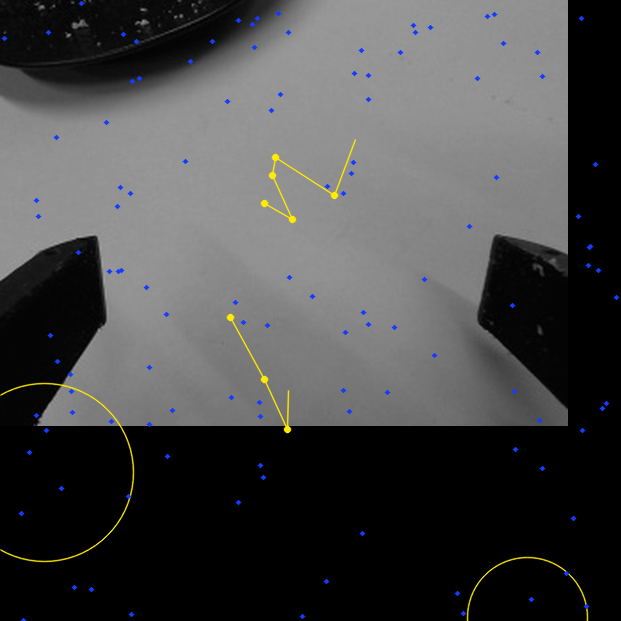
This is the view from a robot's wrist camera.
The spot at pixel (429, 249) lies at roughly 121 mm from the camera.
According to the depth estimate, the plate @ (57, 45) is 186 mm from the camera.
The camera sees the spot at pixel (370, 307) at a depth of 113 mm.
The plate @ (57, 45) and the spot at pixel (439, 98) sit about 182 mm from each other.
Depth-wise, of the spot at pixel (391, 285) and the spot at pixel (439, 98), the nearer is the spot at pixel (391, 285).
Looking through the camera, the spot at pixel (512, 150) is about 137 mm away.
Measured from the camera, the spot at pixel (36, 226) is 144 mm away.
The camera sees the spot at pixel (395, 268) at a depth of 119 mm.
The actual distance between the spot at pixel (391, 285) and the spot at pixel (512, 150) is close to 66 mm.
